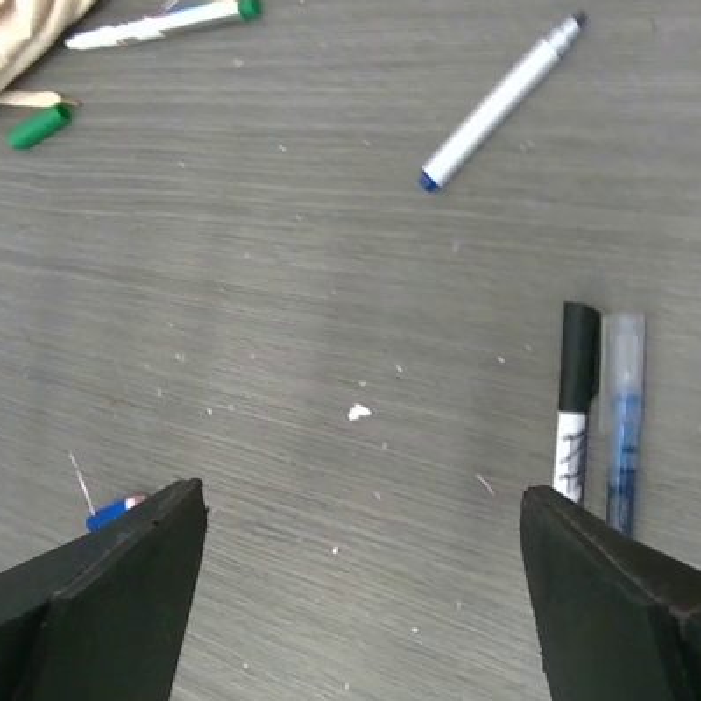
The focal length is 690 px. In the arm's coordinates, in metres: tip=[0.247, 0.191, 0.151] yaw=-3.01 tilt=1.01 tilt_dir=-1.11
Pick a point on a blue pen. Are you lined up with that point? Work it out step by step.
Blue pen: at (623, 326)
Spot straight below the gripper: (524, 477)
Error right in the picture ≈ 0.039 m
Error up in the picture ≈ 0.056 m
Picture right, in the arm's axes = (cos(yaw), sin(yaw)) = (cos(-3.01), sin(-3.01)) = (-0.991, -0.131)
Picture up, in the arm's axes = (-sin(yaw), cos(yaw)) = (0.131, -0.991)
Move = error right · picture right + error up · picture up = 0.039 · (-0.991, -0.131) + 0.056 · (0.131, -0.991) = (-0.031, -0.061) m
New position = tip + move = (0.247, 0.191) + (-0.031, -0.061) = (0.216, 0.130) m
Length of the move = √((-0.031)² + (-0.061)²) = 0.068 m
Lined up (within 0.02 m)? 0.068 ≥ 0.02, so no
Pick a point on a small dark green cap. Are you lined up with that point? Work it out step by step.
Small dark green cap: at (55, 118)
Spot straight below the gripper: (524, 477)
Error right in the picture ≈ -0.256 m
Error up in the picture ≈ 0.196 m
Picture right, in the arm's axes = (cos(yaw), sin(yaw)) = (cos(-3.01), sin(-3.01)) = (-0.991, -0.131)
Picture up, in the arm's axes = (-sin(yaw), cos(yaw)) = (0.131, -0.991)
Move = error right · picture right + error up · picture up = -0.256 · (-0.991, -0.131) + 0.196 · (0.131, -0.991) = (0.279, -0.161) m
New position = tip + move = (0.247, 0.191) + (0.279, -0.161) = (0.526, 0.030) m
Length of the move = √(0.279² + (-0.161)²) = 0.322 m
Lined up (within 0.02 m)? 0.322 ≥ 0.02, so no
